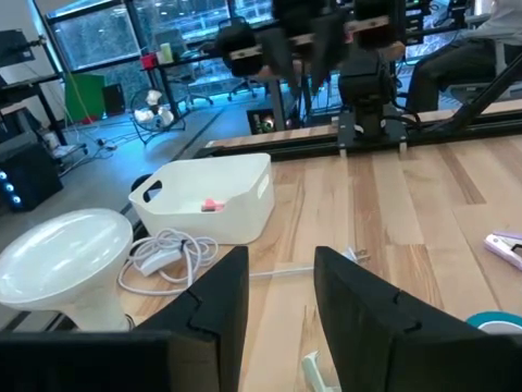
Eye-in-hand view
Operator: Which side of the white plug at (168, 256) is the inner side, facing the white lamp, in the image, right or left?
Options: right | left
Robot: left
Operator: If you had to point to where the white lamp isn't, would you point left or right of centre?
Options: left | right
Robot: right
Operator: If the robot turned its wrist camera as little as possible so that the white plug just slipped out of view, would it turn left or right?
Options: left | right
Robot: right
